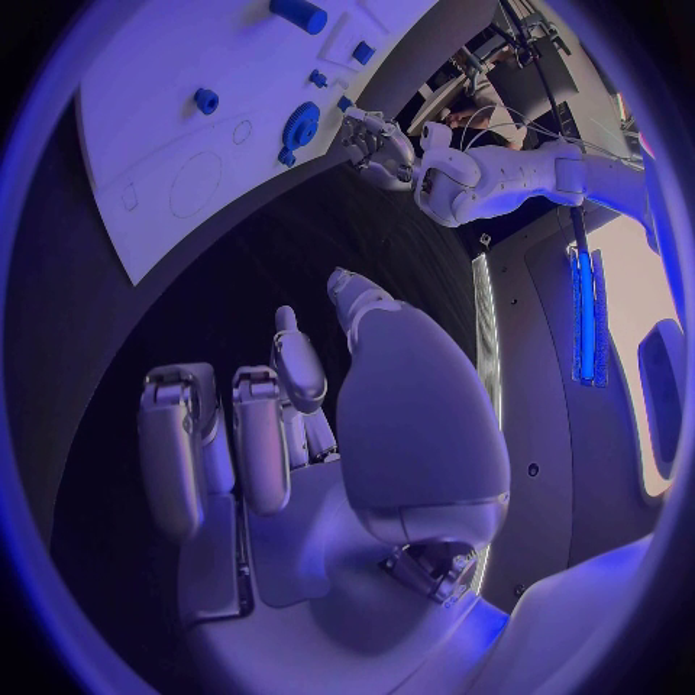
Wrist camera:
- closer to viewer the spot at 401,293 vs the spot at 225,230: the spot at 225,230
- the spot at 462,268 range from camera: 82.1 inches
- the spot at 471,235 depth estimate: 92.5 inches
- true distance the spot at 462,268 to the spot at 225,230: 100.8 inches
